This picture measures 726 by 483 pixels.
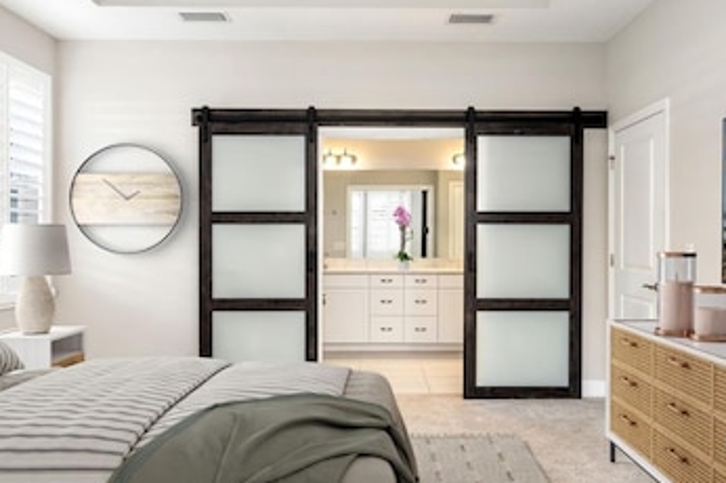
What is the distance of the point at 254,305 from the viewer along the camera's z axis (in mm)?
5310

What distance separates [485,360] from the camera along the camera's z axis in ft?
17.4

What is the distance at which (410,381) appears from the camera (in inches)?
234

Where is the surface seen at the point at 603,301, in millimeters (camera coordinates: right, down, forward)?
(1794, 447, 5268)

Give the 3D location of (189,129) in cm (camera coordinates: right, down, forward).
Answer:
(-126, -82, 534)

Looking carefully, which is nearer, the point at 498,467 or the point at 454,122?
the point at 498,467

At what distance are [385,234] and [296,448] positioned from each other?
5779mm

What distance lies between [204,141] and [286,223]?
83cm

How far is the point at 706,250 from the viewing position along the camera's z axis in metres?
3.67

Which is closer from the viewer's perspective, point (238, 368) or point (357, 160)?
point (238, 368)

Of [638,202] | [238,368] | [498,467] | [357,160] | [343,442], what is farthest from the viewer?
[357,160]

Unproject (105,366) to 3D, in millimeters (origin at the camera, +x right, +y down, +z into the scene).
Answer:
(-1049, 514, 2992)

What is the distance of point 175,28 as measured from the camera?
5.03 metres

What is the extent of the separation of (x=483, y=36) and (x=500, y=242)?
4.87 feet

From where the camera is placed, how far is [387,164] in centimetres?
763

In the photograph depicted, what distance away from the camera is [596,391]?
5262mm

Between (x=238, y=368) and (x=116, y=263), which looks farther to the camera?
(x=116, y=263)

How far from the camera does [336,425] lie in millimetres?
2161

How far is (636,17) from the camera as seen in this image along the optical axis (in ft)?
15.2

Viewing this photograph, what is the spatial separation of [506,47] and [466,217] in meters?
1.28

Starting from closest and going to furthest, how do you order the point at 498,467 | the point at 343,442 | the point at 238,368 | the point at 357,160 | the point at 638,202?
the point at 343,442 → the point at 238,368 → the point at 498,467 → the point at 638,202 → the point at 357,160

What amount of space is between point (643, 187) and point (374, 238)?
3.58 metres

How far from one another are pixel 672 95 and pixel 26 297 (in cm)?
386
